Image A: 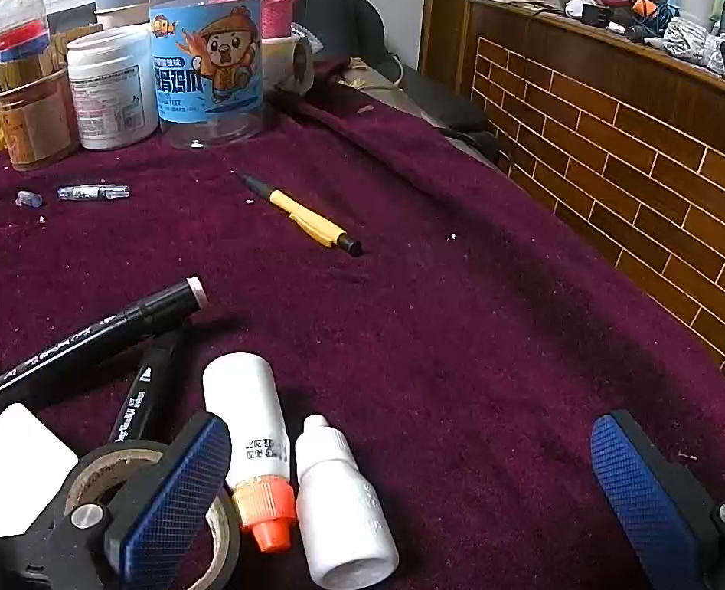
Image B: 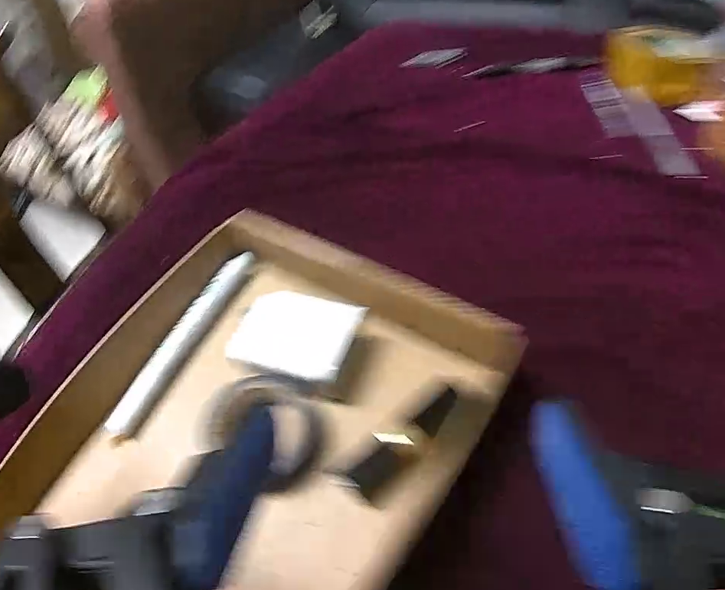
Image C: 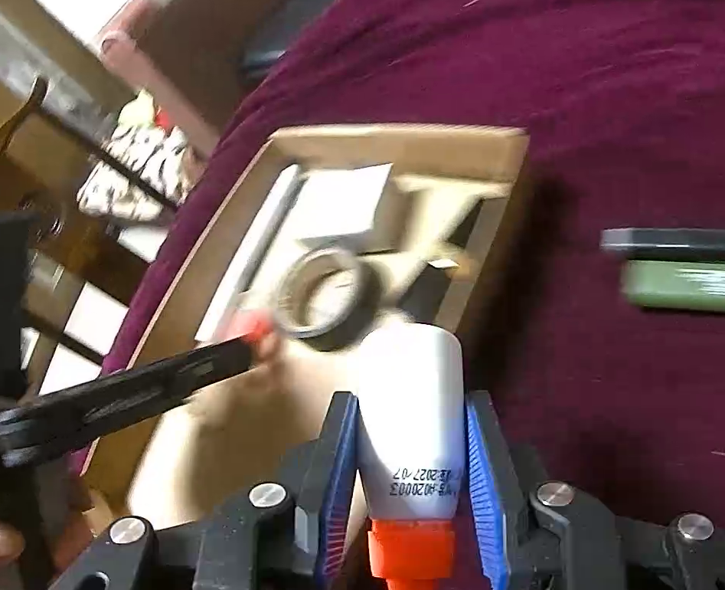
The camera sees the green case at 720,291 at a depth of 14.1 cm.
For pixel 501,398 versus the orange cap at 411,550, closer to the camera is the orange cap at 411,550.
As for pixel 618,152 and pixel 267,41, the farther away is pixel 267,41.
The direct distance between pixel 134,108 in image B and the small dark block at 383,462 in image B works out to 126.3 cm.
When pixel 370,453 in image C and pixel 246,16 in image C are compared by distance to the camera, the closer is pixel 370,453 in image C.
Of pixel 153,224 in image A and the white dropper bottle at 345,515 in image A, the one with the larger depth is pixel 153,224 in image A.
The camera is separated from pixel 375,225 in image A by 28.5 cm.
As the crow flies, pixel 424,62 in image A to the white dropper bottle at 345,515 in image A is 159.4 cm.
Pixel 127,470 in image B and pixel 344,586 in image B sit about 14.0 cm from each other.
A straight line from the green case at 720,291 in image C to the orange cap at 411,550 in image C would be 14.5 cm long.
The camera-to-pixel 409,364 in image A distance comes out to 20.3 cm.
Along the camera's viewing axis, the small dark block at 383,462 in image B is 20.7 cm out.
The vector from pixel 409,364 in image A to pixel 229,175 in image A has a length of 21.1 cm.
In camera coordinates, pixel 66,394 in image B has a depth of 24.1 cm.
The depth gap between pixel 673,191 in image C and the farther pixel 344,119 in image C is 17.3 cm.
